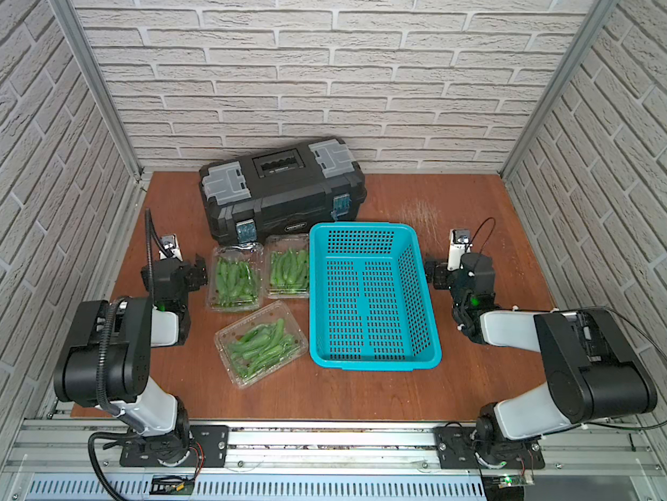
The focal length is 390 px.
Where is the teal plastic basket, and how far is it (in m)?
(370, 302), 0.949 m
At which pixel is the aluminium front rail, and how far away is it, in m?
(87, 451), 0.691 m
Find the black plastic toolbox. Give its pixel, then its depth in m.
(286, 191), 0.956 m
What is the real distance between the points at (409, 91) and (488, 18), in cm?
24.2
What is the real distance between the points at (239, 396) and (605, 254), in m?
0.860
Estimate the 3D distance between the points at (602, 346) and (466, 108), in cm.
75.8
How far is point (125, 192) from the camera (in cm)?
122.7
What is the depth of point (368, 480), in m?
0.727
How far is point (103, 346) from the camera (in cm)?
45.2
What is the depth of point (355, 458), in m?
0.750
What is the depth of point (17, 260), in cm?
75.0
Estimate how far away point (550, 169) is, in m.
1.063
